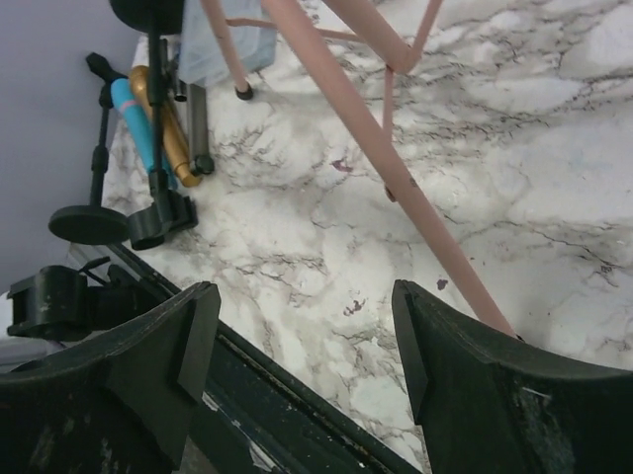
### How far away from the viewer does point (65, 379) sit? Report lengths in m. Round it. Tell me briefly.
The z-distance from the camera to point (65, 379) is 0.06 m.

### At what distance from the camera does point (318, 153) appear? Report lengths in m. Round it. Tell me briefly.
The depth at point (318, 153) is 0.39 m.

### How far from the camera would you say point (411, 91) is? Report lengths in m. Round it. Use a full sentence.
The estimated depth of point (411, 91) from the camera is 0.33 m.

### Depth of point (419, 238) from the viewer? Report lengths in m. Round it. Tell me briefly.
Point (419, 238) appears at a camera distance of 0.31 m.

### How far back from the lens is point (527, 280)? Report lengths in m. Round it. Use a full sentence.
The estimated depth of point (527, 280) from the camera is 0.26 m.

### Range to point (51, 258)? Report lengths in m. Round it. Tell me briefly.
Point (51, 258) lies at roughly 0.74 m from the camera.

